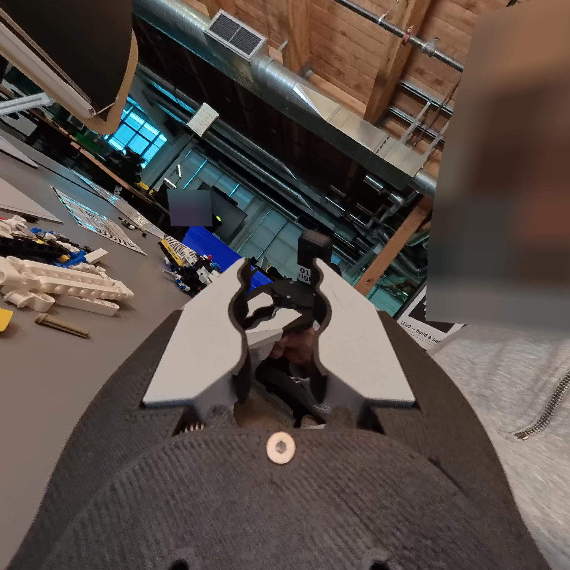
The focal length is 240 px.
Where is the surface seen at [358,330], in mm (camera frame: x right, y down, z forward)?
(26, 16, 85)

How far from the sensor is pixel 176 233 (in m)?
2.454

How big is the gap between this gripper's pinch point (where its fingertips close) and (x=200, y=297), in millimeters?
66

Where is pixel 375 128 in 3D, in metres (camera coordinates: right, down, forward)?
(1.006, -1.725, 2.644)

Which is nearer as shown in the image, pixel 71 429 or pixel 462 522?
pixel 462 522

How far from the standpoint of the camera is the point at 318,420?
44.3 cm

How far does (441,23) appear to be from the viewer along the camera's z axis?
81.12 inches

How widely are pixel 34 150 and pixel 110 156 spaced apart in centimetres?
215.5

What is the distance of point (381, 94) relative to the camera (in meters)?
2.545

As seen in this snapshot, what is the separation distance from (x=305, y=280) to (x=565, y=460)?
27.1cm

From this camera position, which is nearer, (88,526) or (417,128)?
(88,526)

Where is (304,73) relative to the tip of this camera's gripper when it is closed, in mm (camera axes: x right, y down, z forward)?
(263, -2892, 3138)

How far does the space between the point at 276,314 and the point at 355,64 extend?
3.796m

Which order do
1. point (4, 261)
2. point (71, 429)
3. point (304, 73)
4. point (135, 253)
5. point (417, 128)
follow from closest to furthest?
point (71, 429) < point (4, 261) < point (135, 253) < point (417, 128) < point (304, 73)

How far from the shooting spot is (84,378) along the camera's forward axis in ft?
0.401

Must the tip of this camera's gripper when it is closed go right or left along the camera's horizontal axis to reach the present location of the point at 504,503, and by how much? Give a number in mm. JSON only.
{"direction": "right", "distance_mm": 42}

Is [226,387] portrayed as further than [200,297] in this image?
No

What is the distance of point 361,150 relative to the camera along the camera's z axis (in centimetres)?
272.2

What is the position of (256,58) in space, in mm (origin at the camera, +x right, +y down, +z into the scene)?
(-323, -2583, 2729)

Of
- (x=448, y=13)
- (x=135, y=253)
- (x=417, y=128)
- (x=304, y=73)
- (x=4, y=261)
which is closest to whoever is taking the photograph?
(x=4, y=261)

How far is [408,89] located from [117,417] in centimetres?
374.1

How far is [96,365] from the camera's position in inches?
5.29

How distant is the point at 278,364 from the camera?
42.1cm

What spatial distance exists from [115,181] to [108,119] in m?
2.080

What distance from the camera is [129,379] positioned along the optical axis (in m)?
0.068

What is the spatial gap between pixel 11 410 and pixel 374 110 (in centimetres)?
351.0

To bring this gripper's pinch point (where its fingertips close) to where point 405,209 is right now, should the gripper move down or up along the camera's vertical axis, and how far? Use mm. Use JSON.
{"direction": "up", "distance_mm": 1162}
